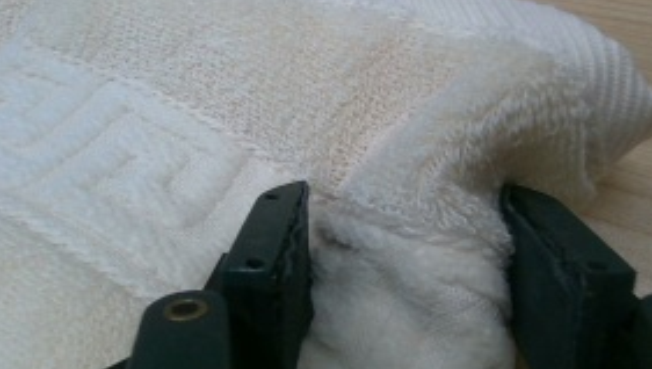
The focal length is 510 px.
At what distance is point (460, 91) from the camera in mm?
77

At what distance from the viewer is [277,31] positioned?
4.29 inches

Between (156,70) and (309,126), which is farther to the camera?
(156,70)

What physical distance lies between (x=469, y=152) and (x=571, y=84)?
1.9 cm

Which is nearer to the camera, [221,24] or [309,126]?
[309,126]

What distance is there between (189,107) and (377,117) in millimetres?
37

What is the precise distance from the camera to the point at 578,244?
6.7 cm

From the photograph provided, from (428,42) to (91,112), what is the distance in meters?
0.068

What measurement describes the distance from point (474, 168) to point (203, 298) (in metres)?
0.044

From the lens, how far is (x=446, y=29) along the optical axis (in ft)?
0.274

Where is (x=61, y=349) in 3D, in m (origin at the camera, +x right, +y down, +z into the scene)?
(-0.041, 0.026, 0.081)

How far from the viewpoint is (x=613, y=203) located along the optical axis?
4.21 inches

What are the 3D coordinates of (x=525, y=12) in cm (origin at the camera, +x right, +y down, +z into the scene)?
(3.4, -2.9, 8.3)

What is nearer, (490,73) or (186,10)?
(490,73)

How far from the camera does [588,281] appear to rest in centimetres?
6.2

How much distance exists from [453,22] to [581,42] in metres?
0.021

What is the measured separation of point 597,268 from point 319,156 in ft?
0.148

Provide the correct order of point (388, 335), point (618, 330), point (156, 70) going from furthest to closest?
1. point (156, 70)
2. point (388, 335)
3. point (618, 330)

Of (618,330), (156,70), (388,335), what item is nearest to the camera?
(618,330)

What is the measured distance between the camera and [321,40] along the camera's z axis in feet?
0.313

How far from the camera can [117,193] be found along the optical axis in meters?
0.092

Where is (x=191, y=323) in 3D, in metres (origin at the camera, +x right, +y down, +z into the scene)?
(-0.017, 0.017, 0.064)

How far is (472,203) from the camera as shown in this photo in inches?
3.02
